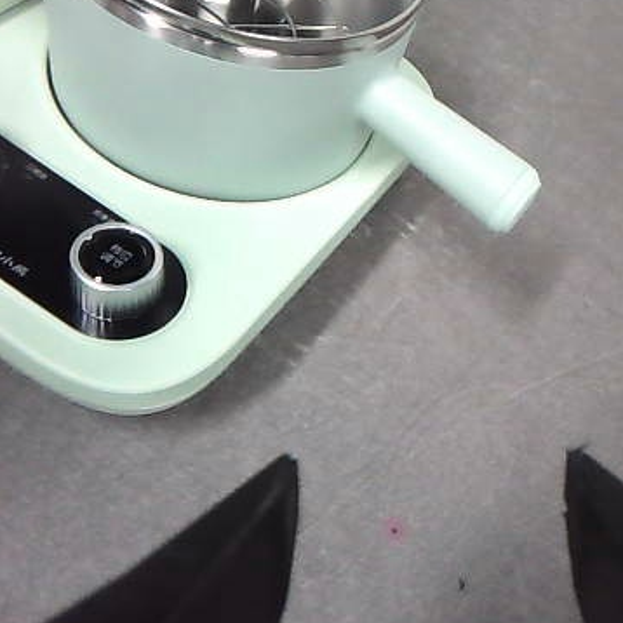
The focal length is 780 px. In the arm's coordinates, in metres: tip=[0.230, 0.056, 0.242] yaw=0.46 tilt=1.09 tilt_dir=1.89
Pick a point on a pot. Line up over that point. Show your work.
Pot: pixel (270, 86)
Spot straight below the gripper: below the picture
Error right in the picture ~ -0.042 m
Error up in the picture ~ 0.193 m
Picture right, in the arm's axes = (cos(yaw), sin(yaw)) = (cos(0.46), sin(0.46)) = (0.896, 0.444)
Picture up, in the arm's axes = (-sin(yaw), cos(yaw)) = (-0.444, 0.896)
Move = error right * picture right + error up * picture up = -0.042 * (0.896, 0.444) + 0.193 * (-0.444, 0.896) = (-0.123, 0.154) m
Goal = tip + move = (0.230, 0.056) + (-0.123, 0.154) = (0.107, 0.210) m
Distance to move = sqrt((-0.123)**2 + 0.154**2) = 0.197 m
Already lined up (within 0.02 m)? 0.197 >= 0.02, so no
